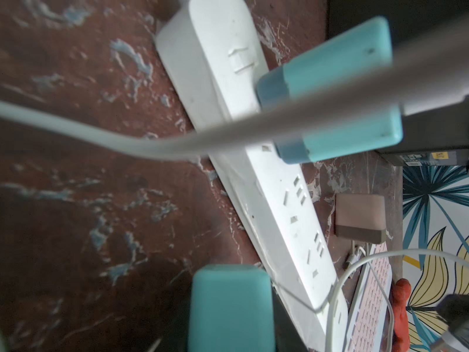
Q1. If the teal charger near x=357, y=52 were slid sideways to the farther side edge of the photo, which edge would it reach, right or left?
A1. left

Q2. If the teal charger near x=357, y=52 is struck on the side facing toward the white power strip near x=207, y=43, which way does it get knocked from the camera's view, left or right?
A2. right

